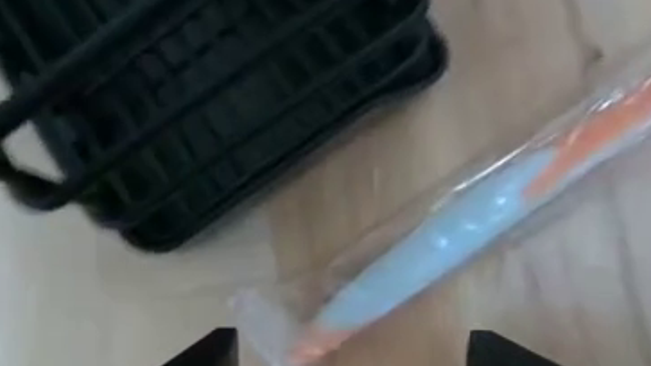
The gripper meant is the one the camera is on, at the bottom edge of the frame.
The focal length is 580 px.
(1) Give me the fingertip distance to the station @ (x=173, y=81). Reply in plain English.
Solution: I estimate 7.2 centimeters.
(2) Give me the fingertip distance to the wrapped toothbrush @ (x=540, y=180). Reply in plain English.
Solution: I estimate 5.8 centimeters.
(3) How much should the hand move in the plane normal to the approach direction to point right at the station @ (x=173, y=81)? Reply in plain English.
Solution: To center the station @ (x=173, y=81) on the tool axis, the gripper moves 3.9 centimeters left and 4.6 centimeters up.
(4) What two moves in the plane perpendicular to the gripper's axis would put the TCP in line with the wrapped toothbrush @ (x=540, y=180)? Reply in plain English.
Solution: It's 4.3 centimeters right and 2.6 centimeters up in the gripper's frame.
